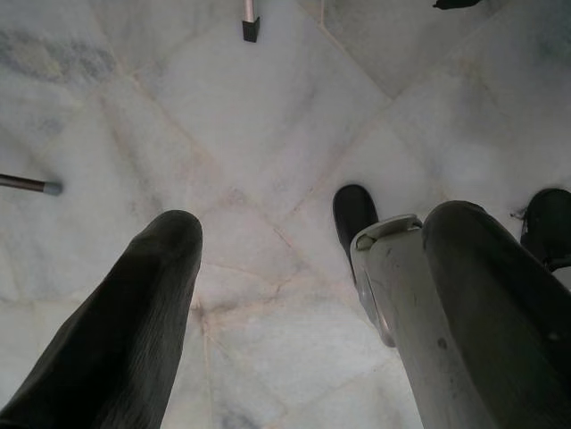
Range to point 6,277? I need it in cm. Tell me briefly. 70.1 cm, roughly.
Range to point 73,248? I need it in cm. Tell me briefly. 67.1 cm, roughly.
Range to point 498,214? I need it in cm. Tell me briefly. 57.8 cm, roughly.
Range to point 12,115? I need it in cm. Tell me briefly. 63.9 cm, roughly.
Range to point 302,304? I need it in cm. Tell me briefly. 63.3 cm, roughly.
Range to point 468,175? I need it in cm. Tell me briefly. 57.2 cm, roughly.
